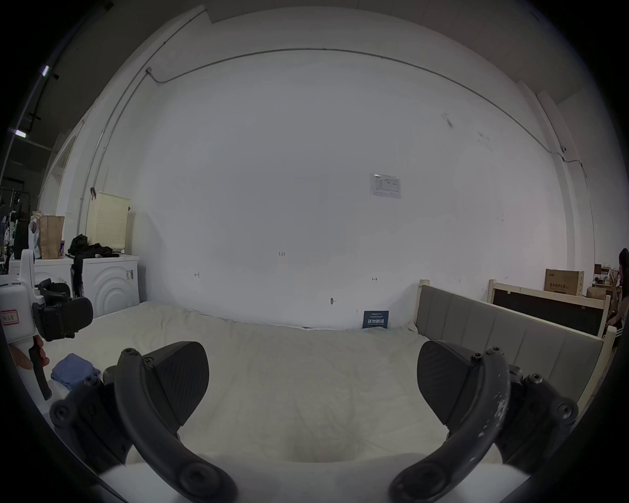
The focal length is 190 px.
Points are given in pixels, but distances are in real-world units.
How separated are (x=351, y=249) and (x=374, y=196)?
39.6 centimetres

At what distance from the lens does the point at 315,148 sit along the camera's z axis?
46.70 inches

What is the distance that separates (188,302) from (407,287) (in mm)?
1613

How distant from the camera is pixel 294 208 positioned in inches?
46.63

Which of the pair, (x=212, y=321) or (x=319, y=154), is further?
(x=319, y=154)

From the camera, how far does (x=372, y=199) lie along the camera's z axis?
46.44 inches

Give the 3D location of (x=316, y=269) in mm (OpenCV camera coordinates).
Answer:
(14, 112, 1176)

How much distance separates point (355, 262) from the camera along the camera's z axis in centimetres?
117.5

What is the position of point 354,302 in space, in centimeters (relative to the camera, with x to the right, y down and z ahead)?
(26.2, 32.7, 116.9)

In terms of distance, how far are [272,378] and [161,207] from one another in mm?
1556

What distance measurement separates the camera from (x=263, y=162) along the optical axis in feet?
3.903

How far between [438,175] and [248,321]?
1791 millimetres

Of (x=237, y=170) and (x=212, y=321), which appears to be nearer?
(x=212, y=321)

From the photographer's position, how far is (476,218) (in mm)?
1162

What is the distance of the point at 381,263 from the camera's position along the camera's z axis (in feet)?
3.847

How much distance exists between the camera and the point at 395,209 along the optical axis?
1.177 meters

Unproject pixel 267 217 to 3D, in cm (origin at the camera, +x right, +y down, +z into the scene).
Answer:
(-30.9, -22.5, 118.5)

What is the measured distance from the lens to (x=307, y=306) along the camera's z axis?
1169 mm

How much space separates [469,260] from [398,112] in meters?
1.366

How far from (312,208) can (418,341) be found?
1030mm
